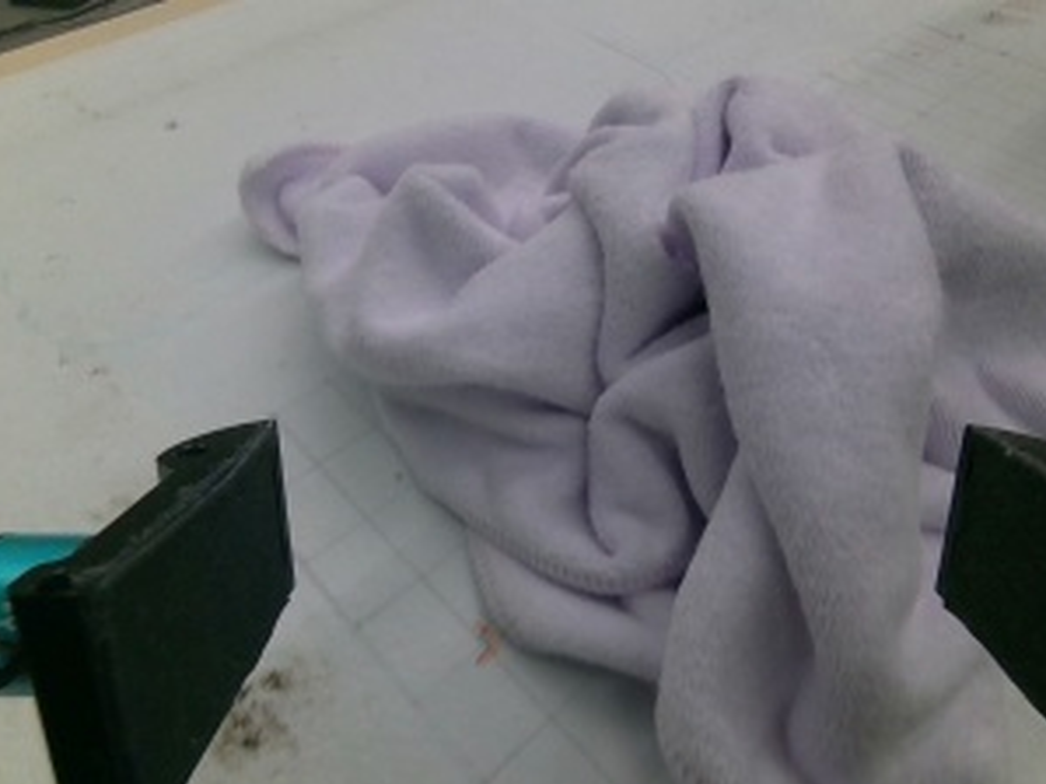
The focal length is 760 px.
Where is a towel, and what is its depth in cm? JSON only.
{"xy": [708, 383], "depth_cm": 16.4}
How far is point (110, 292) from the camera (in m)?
0.257
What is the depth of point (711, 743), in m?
0.136
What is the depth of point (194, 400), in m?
0.227
